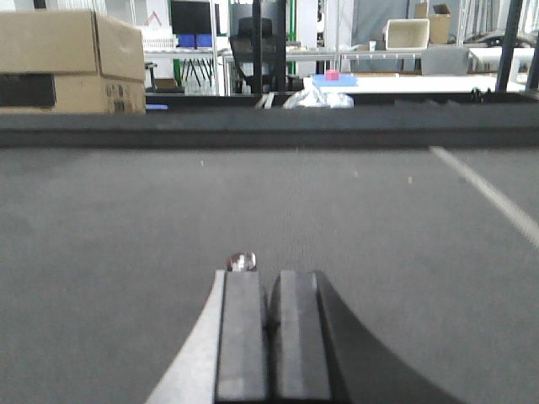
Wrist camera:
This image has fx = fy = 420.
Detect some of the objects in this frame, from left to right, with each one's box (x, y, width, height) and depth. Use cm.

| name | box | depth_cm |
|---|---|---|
| brown cardboard box | [0, 10, 145, 103] | 88.6 |
| shiny metal ball | [227, 252, 30, 20] | 41.0 |

